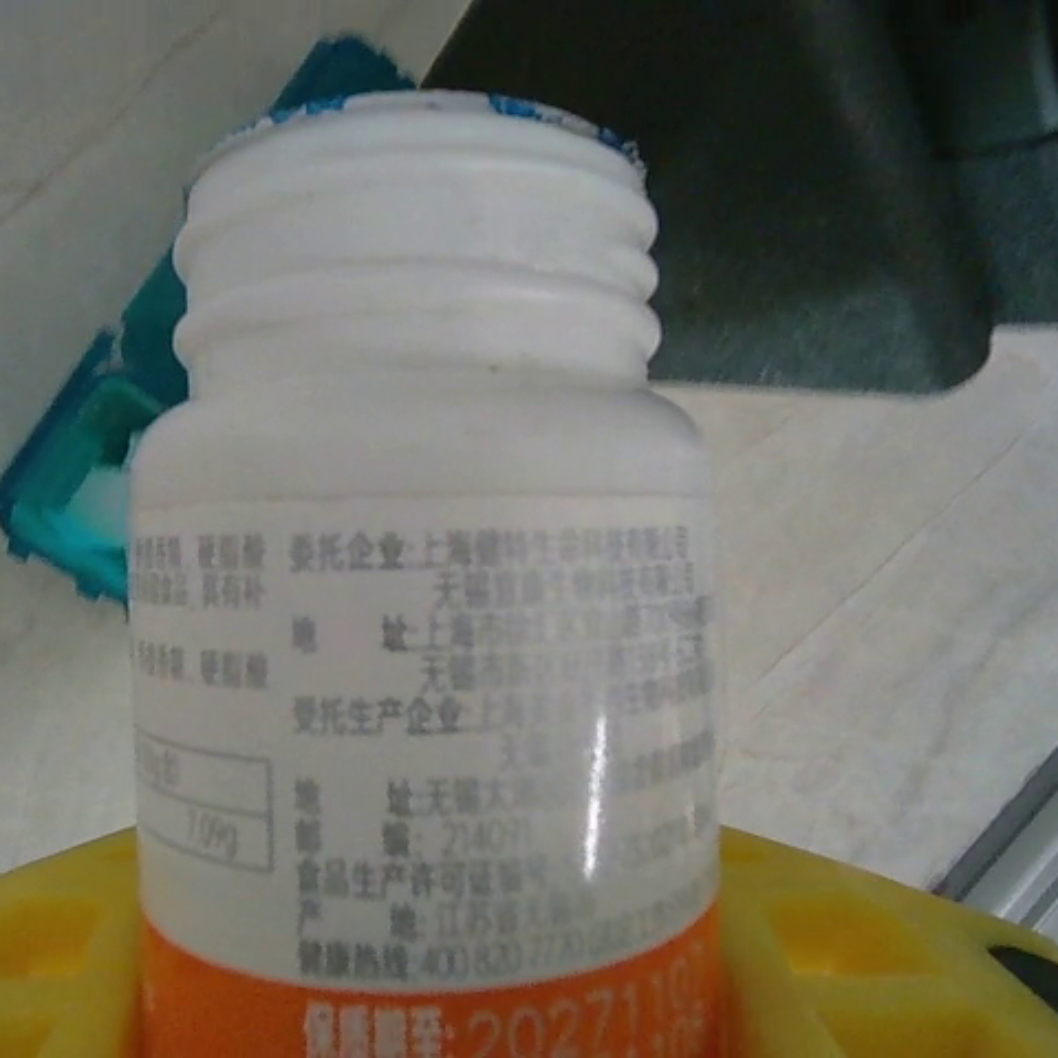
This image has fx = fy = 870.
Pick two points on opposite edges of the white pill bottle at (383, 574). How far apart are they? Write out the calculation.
True size ≈ 4.2 cm
Opposite edges: (128, 574), (710, 574)
Size in pixels = 710 - 128 = 582 px
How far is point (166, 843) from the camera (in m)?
0.06
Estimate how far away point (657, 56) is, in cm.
6.5
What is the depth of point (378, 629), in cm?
5.2
